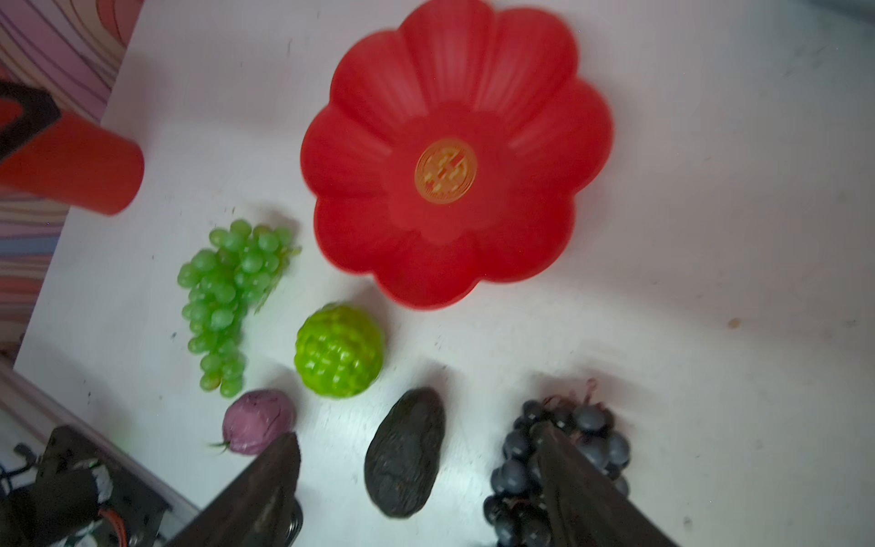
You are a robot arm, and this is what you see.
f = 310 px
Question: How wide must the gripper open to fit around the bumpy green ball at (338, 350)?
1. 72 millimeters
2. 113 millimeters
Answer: 1

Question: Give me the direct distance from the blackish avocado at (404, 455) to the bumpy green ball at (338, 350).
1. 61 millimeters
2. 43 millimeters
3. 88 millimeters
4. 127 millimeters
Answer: 3

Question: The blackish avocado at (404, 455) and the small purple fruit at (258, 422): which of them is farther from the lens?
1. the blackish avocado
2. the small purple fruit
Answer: 2

